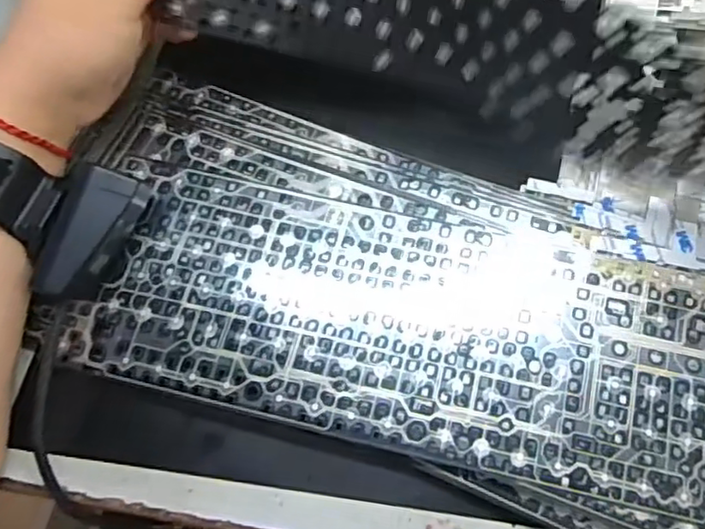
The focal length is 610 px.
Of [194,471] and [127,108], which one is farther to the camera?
[127,108]

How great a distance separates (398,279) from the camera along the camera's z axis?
34.1 cm

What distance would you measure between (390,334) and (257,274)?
8.2cm

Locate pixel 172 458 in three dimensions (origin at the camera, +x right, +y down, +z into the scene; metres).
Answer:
(-0.089, 0.097, 0.350)

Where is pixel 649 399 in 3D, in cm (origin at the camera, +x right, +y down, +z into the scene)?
(15.1, 6.9, 30.2)

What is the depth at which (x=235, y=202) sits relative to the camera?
1.217 ft

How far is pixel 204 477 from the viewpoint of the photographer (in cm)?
34.7

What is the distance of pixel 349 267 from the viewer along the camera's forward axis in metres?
0.348

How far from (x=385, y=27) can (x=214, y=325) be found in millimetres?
189

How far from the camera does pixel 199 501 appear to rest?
0.345m

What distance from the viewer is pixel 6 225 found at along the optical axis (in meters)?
0.337

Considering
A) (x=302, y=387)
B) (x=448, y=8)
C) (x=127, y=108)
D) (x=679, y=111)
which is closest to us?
(x=679, y=111)

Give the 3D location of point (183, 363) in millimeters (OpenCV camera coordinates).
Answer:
(-85, 49, 348)

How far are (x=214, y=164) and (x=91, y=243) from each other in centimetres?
7.9

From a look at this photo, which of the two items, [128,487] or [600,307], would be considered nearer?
[600,307]

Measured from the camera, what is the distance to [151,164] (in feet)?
1.268

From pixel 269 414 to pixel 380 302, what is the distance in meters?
0.078

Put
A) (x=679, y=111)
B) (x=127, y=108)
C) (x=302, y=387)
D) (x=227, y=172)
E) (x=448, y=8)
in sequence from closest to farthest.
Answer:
(x=679, y=111) → (x=448, y=8) → (x=302, y=387) → (x=227, y=172) → (x=127, y=108)

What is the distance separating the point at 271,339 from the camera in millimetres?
341

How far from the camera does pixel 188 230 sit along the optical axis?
0.369 meters

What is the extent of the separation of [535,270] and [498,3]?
144mm

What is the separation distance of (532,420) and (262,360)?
142mm

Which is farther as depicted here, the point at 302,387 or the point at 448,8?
the point at 302,387
